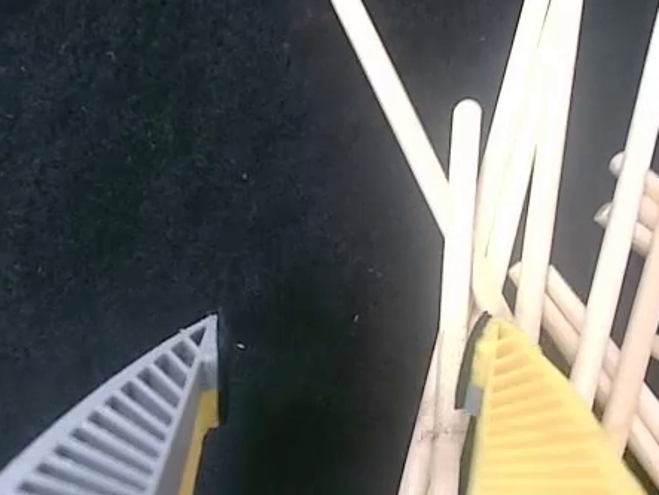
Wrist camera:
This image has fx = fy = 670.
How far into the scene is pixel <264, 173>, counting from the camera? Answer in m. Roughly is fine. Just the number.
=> 0.15
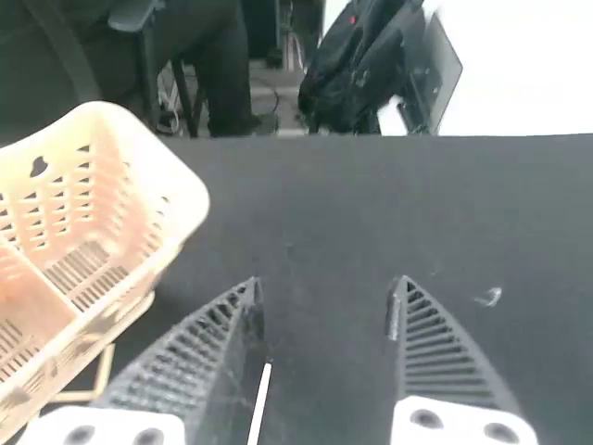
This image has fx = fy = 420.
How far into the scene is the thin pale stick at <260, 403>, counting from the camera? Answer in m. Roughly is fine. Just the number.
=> 0.28
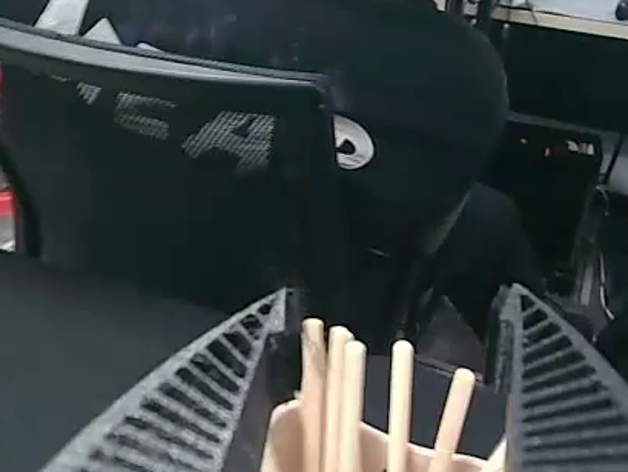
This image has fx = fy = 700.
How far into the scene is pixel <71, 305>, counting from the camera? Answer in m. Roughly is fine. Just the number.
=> 0.48
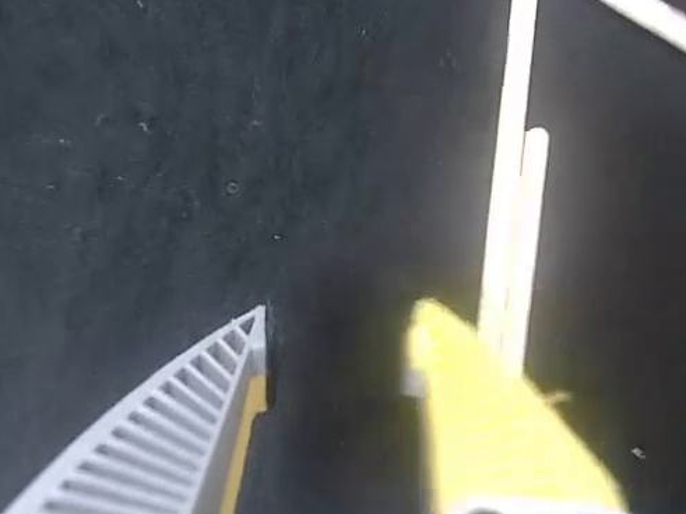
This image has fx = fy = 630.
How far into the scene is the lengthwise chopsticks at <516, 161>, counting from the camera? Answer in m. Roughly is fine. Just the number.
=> 0.16
